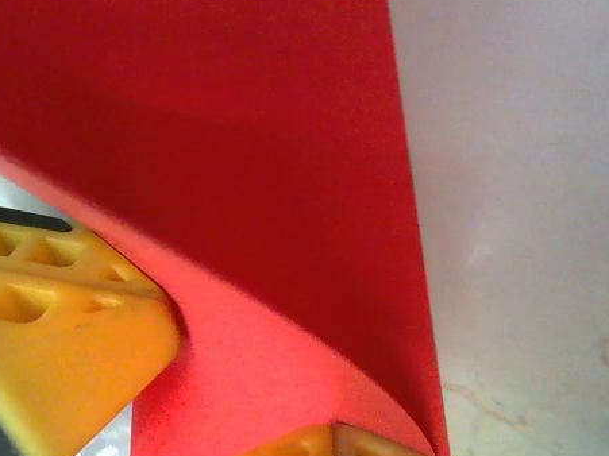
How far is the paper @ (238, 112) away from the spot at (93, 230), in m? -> about 0.072 m
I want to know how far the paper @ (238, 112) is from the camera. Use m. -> about 0.077 m
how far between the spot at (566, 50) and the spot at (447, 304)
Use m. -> about 0.031 m
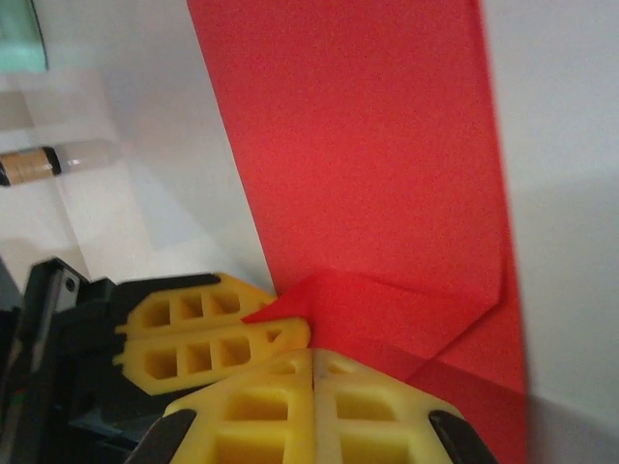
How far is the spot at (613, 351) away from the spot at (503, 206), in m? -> about 0.033 m
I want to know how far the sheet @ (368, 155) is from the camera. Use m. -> about 0.100 m
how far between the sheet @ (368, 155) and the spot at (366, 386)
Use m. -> about 0.057 m
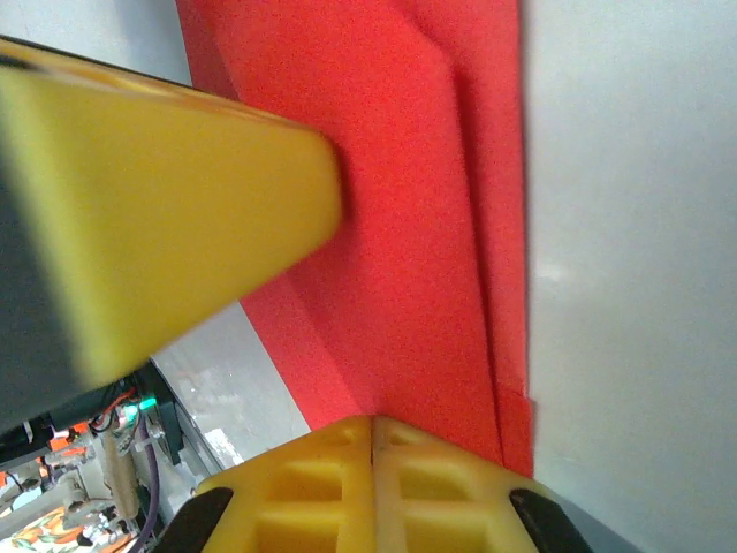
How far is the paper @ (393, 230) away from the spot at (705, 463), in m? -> about 0.047 m
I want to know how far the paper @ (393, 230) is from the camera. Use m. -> about 0.069 m
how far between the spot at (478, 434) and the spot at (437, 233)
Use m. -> about 0.033 m
